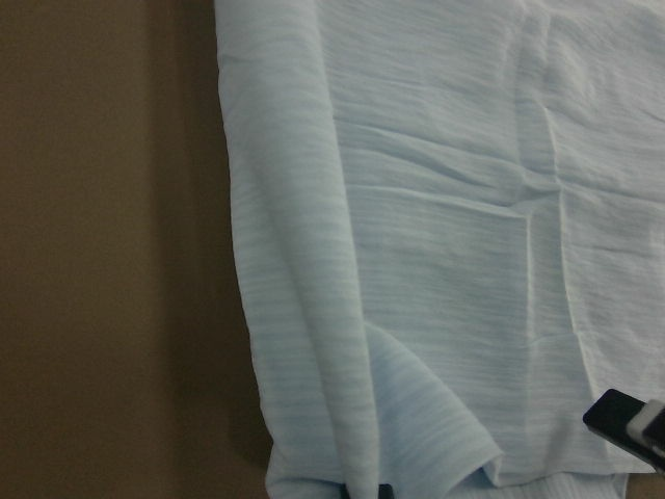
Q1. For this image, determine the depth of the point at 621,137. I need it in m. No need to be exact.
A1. 0.29 metres

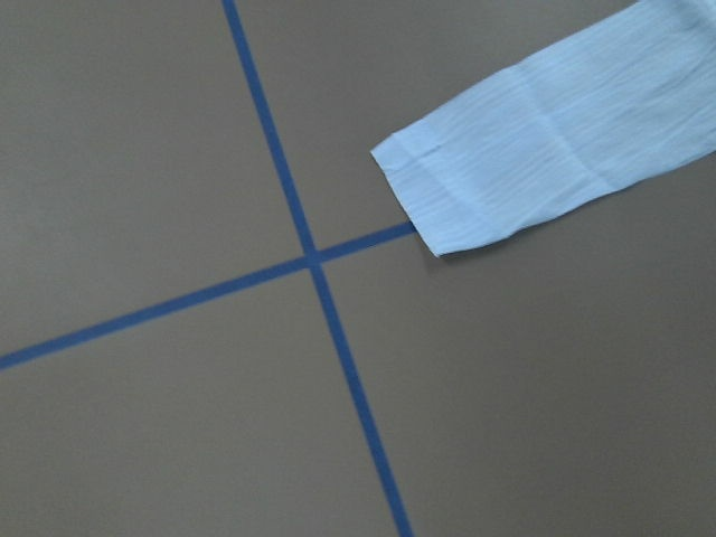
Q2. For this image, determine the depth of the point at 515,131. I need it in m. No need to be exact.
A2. 0.40 metres

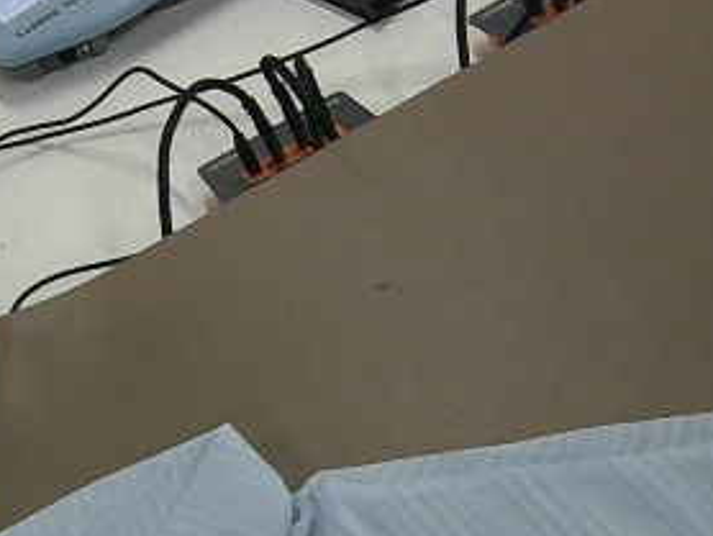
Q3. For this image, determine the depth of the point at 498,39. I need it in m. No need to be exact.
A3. 0.65 metres

